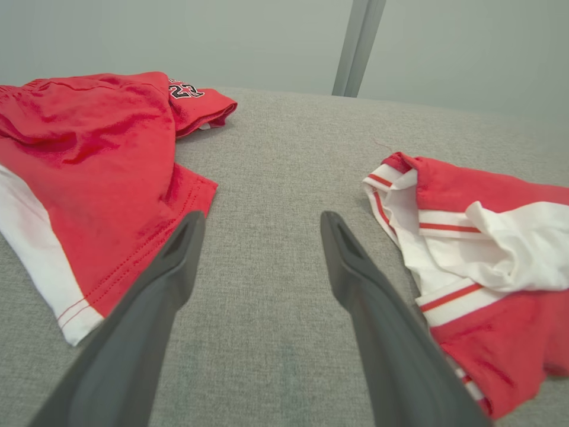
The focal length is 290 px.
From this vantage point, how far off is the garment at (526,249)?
17.3 cm
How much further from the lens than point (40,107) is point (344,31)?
40.5 cm
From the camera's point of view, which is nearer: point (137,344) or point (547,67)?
point (137,344)
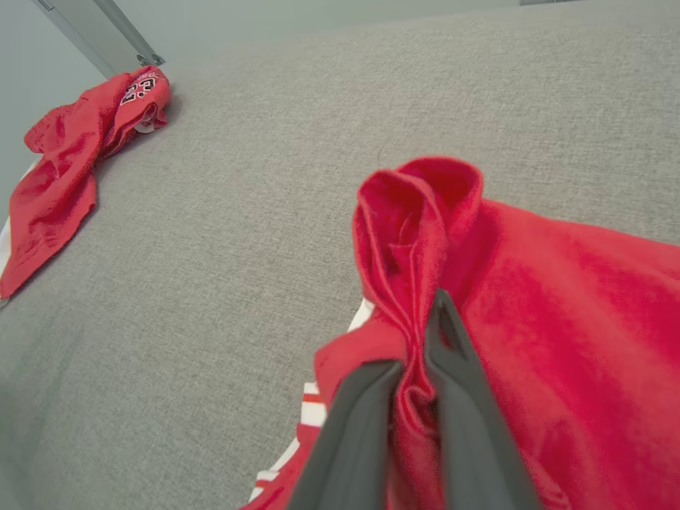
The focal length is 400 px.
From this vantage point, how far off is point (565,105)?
21.7 cm
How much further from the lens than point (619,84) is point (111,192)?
19.1 cm
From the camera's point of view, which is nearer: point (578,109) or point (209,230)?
point (578,109)
